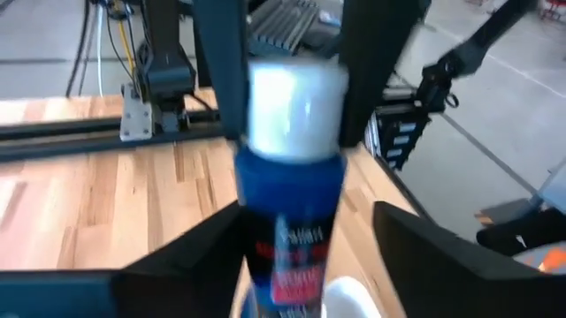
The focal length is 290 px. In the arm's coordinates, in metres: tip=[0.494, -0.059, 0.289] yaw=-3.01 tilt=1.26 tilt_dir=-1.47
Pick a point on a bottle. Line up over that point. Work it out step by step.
Bottle: pixel (289, 163)
Where the gripper would land: (312, 211)
Error right in the picture ≈ -0.013 m
Error up in the picture ≈ -0.020 m, after correcting for the viewing angle (in raw pixels, the point is above the landing spot)
Picture right, in the arm's axes = (cos(yaw), sin(yaw)) = (cos(-3.01), sin(-3.01)) = (-0.991, -0.131)
Picture up, in the arm's axes = (-sin(yaw), cos(yaw)) = (0.131, -0.991)
Move = error right × picture right + error up × picture up = -0.013 × (-0.991, -0.131) + (-0.020) × (0.131, -0.991) = (0.010, 0.022) m
New position = tip + move = (0.494, -0.059) + (0.010, 0.022) = (0.504, -0.037) m
Distance to move = √(0.010² + 0.022²) = 0.024 m
Lined up before the move (within 0.02 m)? 0.024 ≥ 0.02, so no
